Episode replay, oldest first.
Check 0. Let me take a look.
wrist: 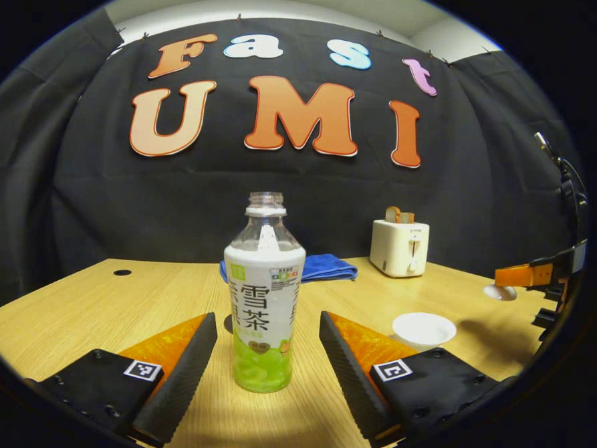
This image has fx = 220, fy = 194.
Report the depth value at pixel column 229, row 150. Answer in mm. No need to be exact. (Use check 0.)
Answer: Depth: 629 millimetres.
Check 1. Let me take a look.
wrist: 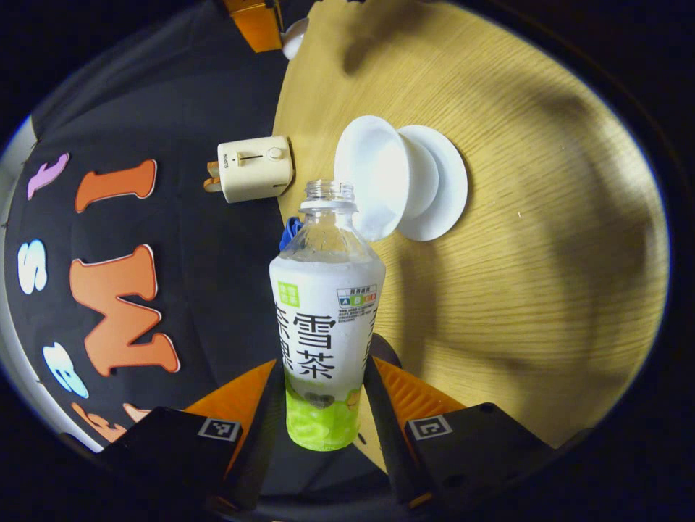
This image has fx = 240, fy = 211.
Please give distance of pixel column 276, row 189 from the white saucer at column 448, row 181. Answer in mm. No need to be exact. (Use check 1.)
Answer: ~525 millimetres
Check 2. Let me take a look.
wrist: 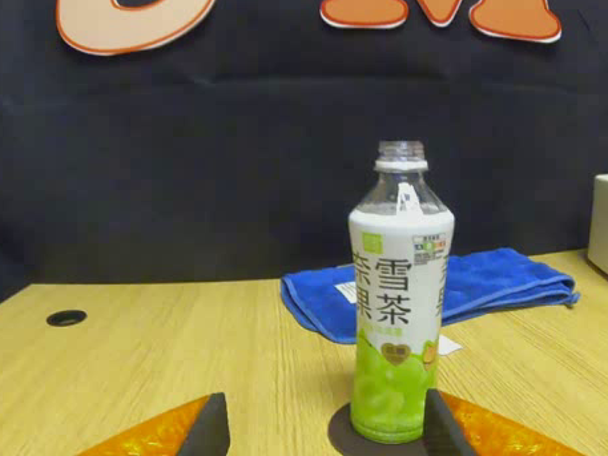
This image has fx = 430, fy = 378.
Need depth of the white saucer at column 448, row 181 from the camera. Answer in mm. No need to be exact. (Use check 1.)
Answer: Looks like 137 millimetres.
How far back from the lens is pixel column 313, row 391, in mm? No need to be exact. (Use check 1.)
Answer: Looks like 108 millimetres.
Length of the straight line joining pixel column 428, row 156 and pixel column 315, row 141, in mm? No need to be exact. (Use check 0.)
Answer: About 553 millimetres.
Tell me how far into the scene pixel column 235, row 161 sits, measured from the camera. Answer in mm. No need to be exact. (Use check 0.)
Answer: Around 641 millimetres.
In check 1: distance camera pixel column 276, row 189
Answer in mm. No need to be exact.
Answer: It's roughly 569 millimetres from the lens.
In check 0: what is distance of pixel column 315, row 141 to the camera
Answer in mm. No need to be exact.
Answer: Maybe 681 millimetres.
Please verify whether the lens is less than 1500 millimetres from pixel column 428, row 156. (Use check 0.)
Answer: Yes.
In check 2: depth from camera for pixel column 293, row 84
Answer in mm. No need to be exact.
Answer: 467 millimetres, roughly.
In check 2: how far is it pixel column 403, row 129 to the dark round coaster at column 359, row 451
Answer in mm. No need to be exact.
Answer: Around 397 millimetres.
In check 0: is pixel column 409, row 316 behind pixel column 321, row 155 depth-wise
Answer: No.
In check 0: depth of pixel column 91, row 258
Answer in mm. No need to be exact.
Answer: Roughly 539 millimetres from the viewpoint.
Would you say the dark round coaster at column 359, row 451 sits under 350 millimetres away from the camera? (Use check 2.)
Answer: Yes.
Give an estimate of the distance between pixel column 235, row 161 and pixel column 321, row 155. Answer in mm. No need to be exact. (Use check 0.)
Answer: Around 293 millimetres.
